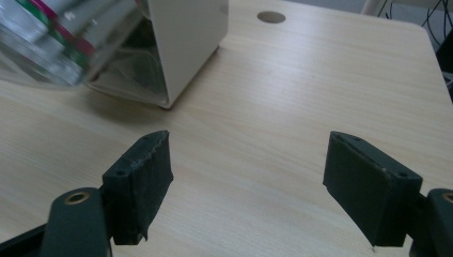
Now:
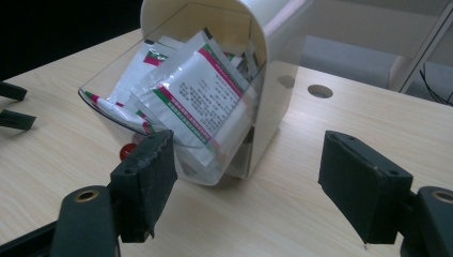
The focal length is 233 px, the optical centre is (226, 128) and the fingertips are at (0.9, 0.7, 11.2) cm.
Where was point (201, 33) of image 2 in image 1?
out of view
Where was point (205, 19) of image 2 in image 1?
out of view
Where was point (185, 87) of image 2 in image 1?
out of view
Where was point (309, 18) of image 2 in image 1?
out of view
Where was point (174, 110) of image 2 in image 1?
out of view
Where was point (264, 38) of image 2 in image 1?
out of view
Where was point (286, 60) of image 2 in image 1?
out of view
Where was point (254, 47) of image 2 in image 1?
out of view
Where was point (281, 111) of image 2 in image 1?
[217, 35]
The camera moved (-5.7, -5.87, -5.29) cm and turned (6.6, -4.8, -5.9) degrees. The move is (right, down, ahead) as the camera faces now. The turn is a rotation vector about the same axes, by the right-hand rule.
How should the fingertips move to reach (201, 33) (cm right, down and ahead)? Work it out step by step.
Match in image 1: out of view, so can't triangulate
Depth by eye ~ 17.5 cm
Right of the camera = (x - centre x) * depth / focal length = (201 - 226) * 17.5 / 233 = -1.9 cm
Down from the camera = (y - centre y) * depth / focal length = (33 - 128) * 17.5 / 233 = -7.1 cm
Offset = (right, down, depth) - fingertips = (-1.9, -7.1, 17.5) - (0.9, 0.7, 11.2) = (-2.8, -7.8, 6.3) cm
Between the fingers? no
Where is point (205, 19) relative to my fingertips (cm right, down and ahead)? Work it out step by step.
Match in image 1: out of view, so can't triangulate
Depth by eye ~ 26.0 cm
Right of the camera = (x - centre x) * depth / focal length = (205 - 226) * 26.0 / 233 = -2.3 cm
Down from the camera = (y - centre y) * depth / focal length = (19 - 128) * 26.0 / 233 = -12.2 cm
Offset = (right, down, depth) - fingertips = (-2.3, -12.2, 26.0) - (0.9, 0.7, 11.2) = (-3.2, -12.9, 14.8) cm
Between the fingers? no
